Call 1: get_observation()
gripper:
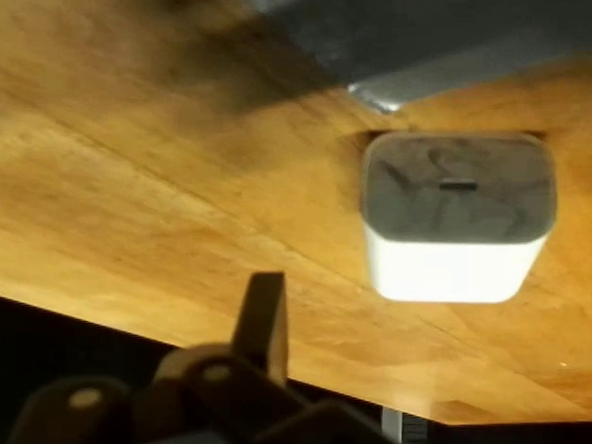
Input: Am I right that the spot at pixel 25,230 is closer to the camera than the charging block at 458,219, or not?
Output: no
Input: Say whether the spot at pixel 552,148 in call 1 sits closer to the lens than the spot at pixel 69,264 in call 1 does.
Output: yes
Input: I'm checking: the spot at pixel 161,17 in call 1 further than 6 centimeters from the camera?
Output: yes
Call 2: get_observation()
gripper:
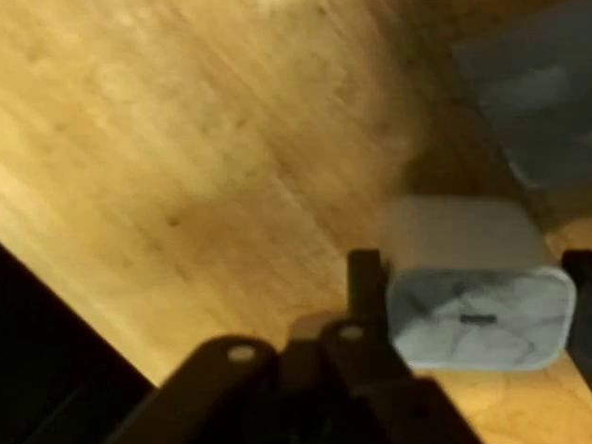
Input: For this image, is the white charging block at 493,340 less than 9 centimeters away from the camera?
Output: no
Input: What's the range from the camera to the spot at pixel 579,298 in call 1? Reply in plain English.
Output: About 25.4 centimeters.
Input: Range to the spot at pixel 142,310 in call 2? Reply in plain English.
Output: The depth is 30.1 centimeters.
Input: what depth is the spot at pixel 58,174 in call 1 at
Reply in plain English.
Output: Maybe 19.2 centimeters.
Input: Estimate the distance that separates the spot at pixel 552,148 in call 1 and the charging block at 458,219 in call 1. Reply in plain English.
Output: Roughly 3.2 centimeters.
